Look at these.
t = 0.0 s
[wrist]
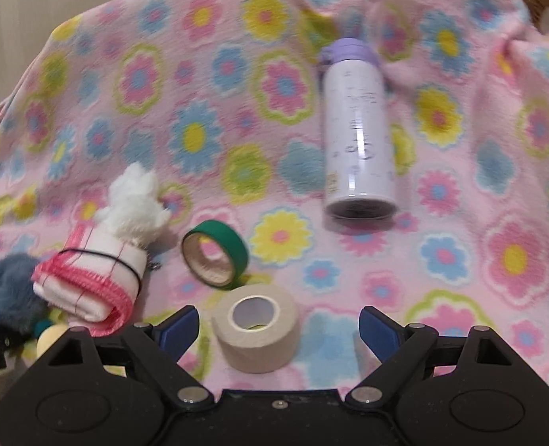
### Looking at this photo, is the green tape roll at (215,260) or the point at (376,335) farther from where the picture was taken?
The green tape roll at (215,260).

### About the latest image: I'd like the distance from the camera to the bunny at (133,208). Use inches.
8.7 inches.

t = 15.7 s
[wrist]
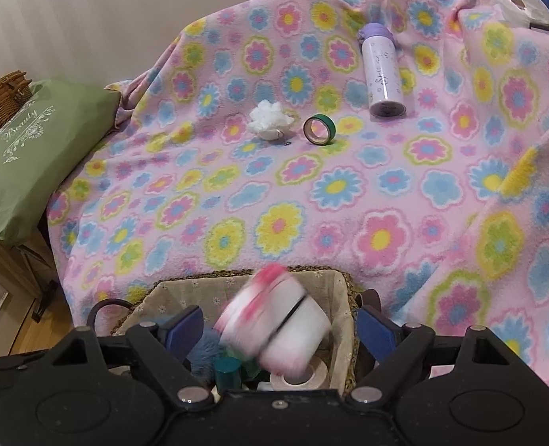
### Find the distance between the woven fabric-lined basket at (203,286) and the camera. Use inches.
12.6 inches.

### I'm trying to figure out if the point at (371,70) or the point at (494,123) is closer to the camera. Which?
The point at (494,123).

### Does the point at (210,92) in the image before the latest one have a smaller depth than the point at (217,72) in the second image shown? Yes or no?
Yes.

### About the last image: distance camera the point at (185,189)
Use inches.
18.1 inches.

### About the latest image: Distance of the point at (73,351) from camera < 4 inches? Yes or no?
Yes.

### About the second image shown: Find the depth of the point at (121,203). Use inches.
19.0 inches.

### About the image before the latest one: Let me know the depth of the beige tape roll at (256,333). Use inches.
5.3 inches.

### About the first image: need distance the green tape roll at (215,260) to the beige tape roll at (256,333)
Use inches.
3.9 inches.

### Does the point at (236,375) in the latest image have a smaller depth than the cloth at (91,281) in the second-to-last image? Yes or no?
No.

